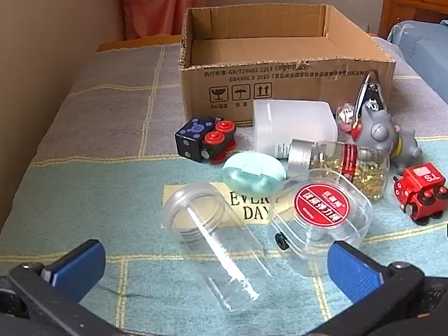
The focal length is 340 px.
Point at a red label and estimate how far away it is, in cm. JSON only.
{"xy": [321, 216], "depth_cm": 24.3}
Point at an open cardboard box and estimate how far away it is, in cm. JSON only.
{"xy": [285, 70], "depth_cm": 34.8}
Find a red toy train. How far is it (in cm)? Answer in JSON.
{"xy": [423, 191], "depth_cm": 26.7}
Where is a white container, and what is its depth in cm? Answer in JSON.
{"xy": [294, 125], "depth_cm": 32.5}
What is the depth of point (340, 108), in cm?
37.1
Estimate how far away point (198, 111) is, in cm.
37.5
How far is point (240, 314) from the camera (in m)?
0.227
